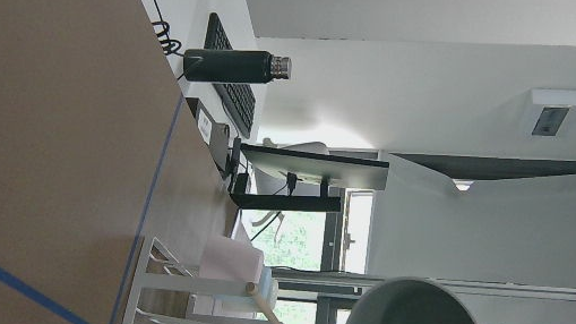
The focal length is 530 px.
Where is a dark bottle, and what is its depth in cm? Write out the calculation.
Pixel: (204, 66)
Opposite edges: (183, 64), (290, 68)
Apparent size = √((290 − 183)² + (68 − 64)²) = 107 px
Physical size ≈ 22.6 cm
Distance from the camera = focal length × physical size ÷ apparent size = 530 × 22.6 ÷ 107 = 111.9 cm
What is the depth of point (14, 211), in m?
0.47
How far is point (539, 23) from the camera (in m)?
2.36
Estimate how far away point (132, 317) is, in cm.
68.9
